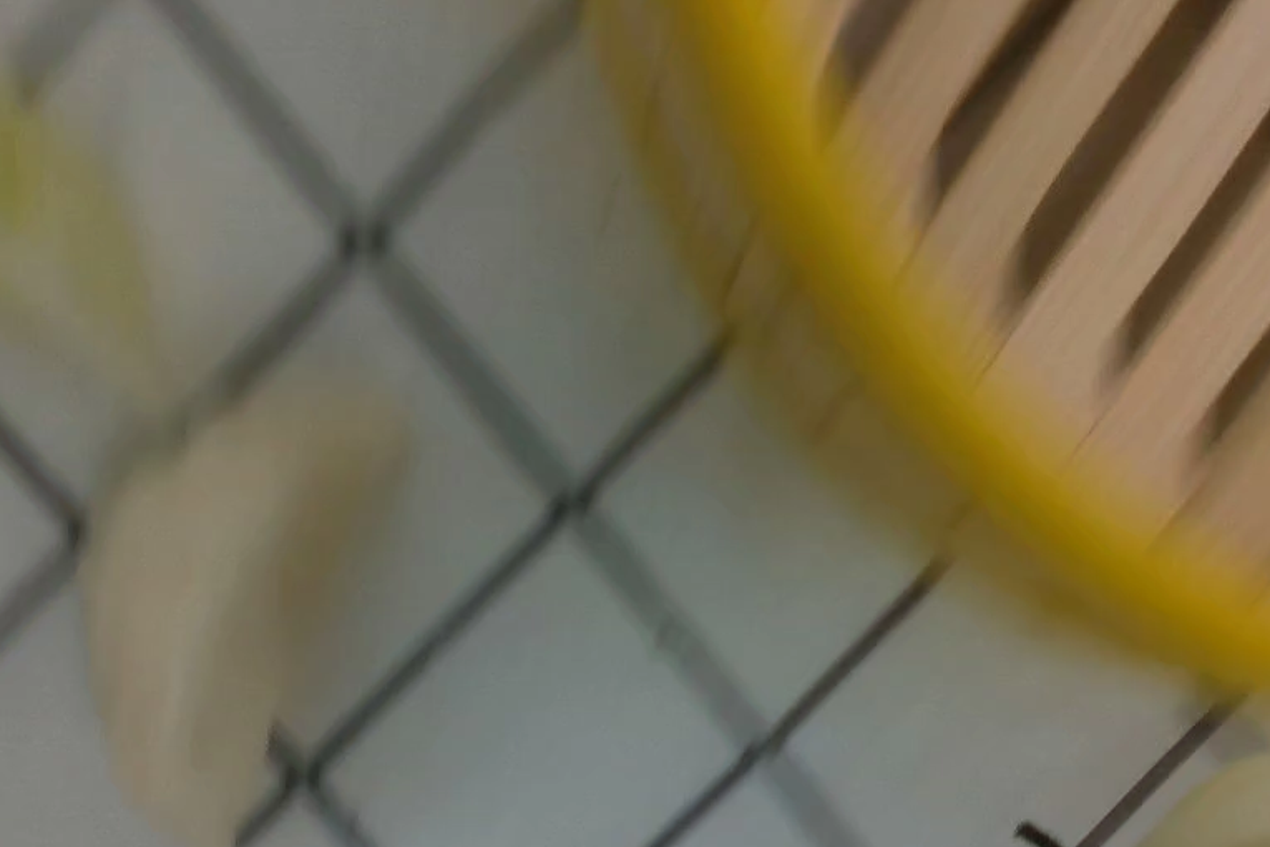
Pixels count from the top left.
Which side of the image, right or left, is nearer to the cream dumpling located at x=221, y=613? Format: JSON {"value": "left"}
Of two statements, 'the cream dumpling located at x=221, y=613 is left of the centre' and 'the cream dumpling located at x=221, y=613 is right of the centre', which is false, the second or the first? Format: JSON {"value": "the second"}
